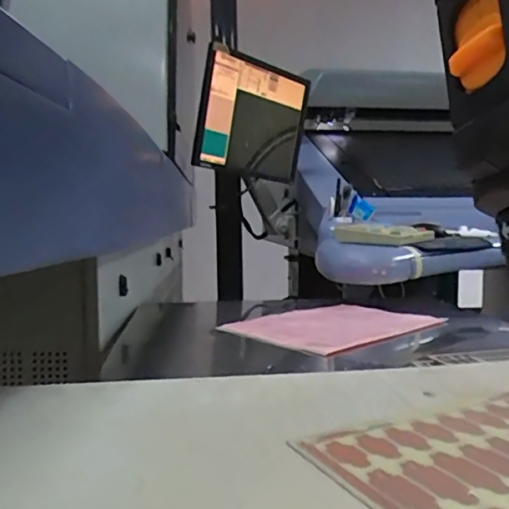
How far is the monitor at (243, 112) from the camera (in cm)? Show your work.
Edges: (260, 60), (240, 175)
Real span ≈ 33.0 cm
Span in pixels = √((260 − 240)² + (175 − 60)²) = 117 px
Focal length ≈ 540 px
Distance from the camera = focal length × real span ÷ span in pixels = 540 × 33.0 ÷ 117 = 152.3 cm
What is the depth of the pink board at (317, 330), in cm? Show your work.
Edges: (216, 328), (446, 319)
Real span ≈ 36.5 cm
Span in pixels = √((446 − 216)² + (328 − 319)²) = 230 px
Distance from the camera = focal length × real span ÷ span in pixels = 540 × 36.5 ÷ 230 = 85.7 cm
